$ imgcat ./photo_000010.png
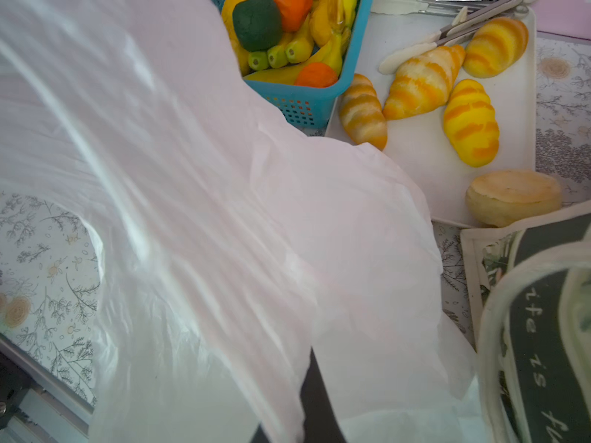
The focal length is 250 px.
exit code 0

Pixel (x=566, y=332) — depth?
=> about 14.9 cm
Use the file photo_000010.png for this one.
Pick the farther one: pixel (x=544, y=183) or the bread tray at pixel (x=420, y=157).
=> the bread tray at pixel (x=420, y=157)
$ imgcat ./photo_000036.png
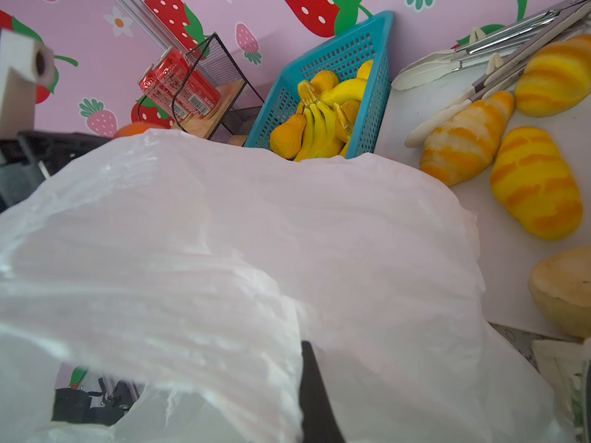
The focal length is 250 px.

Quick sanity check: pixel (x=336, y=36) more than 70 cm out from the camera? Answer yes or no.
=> no
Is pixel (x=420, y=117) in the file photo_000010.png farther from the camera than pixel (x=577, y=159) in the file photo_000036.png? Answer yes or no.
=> yes
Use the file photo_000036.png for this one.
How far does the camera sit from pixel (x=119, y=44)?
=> about 64.2 cm
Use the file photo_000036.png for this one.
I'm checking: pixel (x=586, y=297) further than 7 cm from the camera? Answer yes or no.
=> yes
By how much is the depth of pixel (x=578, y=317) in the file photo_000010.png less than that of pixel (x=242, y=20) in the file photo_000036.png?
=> 41.0 cm
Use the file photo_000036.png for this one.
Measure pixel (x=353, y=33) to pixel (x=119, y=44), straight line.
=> about 60.9 cm
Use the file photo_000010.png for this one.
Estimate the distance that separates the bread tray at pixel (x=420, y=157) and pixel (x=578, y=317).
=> about 24.1 cm
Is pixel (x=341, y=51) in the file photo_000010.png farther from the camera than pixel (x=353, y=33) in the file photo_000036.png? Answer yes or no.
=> no
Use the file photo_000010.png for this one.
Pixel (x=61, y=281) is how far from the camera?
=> about 36.9 cm
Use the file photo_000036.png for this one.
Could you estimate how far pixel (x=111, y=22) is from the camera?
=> about 62.6 cm
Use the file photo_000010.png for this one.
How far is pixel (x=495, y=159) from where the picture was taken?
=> about 32.4 cm
